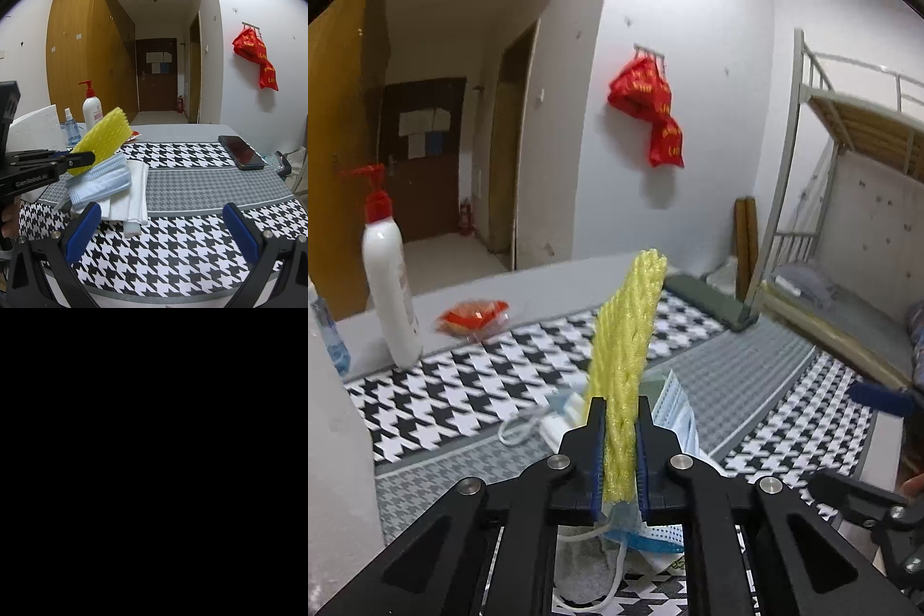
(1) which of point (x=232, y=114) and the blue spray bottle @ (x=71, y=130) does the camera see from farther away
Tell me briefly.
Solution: Looks like point (x=232, y=114).
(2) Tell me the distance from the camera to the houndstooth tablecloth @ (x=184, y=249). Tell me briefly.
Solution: 15 cm, roughly.
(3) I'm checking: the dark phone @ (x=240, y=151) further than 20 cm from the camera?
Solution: Yes.
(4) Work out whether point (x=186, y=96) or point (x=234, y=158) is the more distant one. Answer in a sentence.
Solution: Point (x=186, y=96) lies farther out.
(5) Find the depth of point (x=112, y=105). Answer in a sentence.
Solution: Its depth is about 196 cm.
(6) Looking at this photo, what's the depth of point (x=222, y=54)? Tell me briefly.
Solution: 95 cm from the camera.
